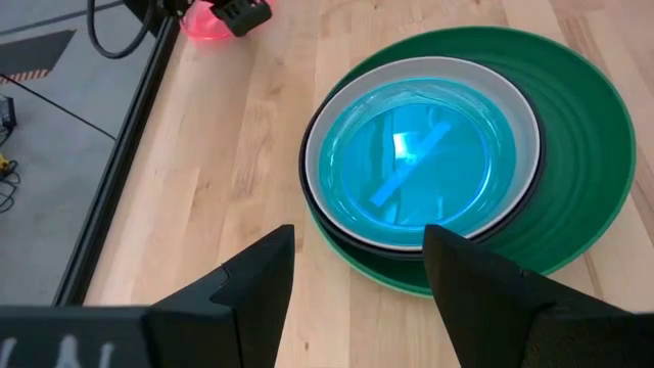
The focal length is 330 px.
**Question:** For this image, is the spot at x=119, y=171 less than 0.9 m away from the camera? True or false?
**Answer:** True

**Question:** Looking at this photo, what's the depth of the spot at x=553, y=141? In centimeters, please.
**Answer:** Approx. 26.5 cm

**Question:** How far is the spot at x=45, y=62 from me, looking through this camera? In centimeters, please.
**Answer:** Approx. 244.3 cm

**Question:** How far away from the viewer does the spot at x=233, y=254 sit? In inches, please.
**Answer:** Approx. 13.4 in

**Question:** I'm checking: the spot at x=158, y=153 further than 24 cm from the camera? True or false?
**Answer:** True

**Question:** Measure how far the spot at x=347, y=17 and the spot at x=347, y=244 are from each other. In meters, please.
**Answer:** Approx. 0.342 m

